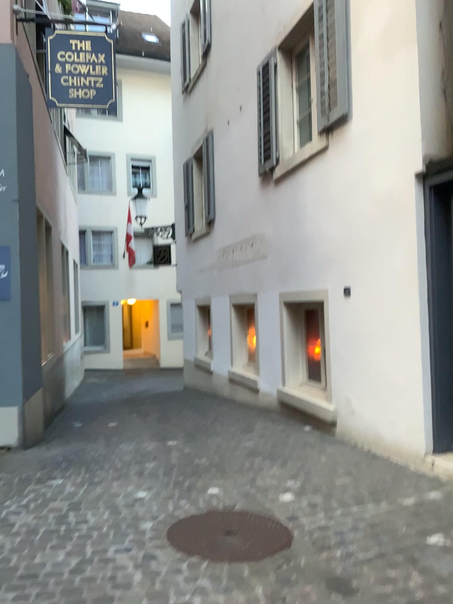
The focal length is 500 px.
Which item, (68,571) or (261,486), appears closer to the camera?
(68,571)

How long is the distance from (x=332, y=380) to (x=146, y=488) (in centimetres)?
219

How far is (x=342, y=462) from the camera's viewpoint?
4035 mm

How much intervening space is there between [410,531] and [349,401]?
1894mm

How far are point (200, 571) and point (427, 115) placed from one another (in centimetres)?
335

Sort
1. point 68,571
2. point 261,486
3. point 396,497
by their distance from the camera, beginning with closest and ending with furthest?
point 68,571 < point 396,497 < point 261,486

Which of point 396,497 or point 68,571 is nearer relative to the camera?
point 68,571

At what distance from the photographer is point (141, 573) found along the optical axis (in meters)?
2.34

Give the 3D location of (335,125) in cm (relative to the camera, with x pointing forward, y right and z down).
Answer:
(477, 104, -161)

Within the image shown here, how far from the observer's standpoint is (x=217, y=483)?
3707 millimetres

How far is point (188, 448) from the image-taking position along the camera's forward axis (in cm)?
471

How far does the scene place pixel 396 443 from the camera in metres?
3.93

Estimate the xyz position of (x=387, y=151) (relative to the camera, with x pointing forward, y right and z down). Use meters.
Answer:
(3.99, 1.28, -1.14)

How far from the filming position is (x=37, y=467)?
4016 mm

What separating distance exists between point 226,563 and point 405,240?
2.55 m

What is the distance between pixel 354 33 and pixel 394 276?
221cm

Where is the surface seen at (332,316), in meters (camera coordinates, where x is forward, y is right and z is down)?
(4.92, 1.04, 0.20)

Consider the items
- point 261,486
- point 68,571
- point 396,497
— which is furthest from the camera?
point 261,486

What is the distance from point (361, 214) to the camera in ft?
14.3

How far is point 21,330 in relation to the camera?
4.70m

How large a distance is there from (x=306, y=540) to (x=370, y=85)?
3.48 m

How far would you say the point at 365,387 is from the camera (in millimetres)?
4352
